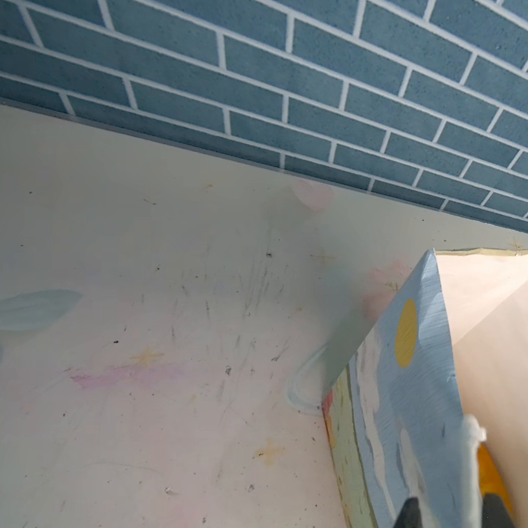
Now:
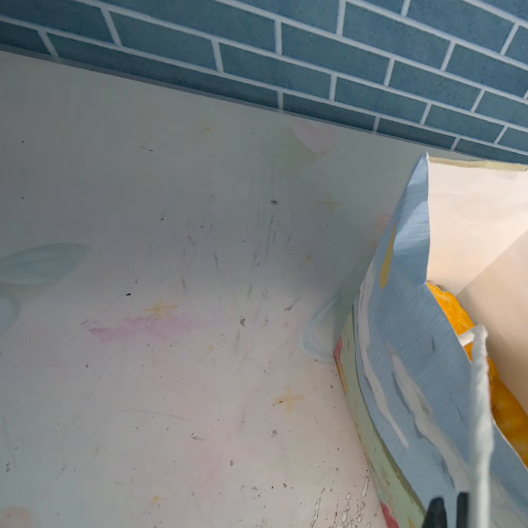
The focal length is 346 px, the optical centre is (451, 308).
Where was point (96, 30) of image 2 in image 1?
[115, 95]
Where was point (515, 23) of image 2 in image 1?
[500, 107]
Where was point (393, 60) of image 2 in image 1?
[389, 132]
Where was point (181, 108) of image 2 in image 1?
[188, 166]
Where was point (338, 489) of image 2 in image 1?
out of view
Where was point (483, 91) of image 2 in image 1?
[470, 161]
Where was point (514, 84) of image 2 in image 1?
[499, 156]
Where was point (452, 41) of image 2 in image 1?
[443, 119]
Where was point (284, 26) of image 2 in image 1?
[291, 100]
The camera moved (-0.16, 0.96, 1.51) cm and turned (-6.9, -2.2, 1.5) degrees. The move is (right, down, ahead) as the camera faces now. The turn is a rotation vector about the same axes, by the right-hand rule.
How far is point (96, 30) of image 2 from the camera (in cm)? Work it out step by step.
Match in image 1: (115, 95)
Lens distortion: small, but non-square pixels can throw off triangulation
Depth by eye ≈ 36.1 cm
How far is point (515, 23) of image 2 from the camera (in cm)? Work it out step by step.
Match in image 1: (500, 107)
Lens distortion: small, but non-square pixels can throw off triangulation
Depth by eye ≈ 40.2 cm
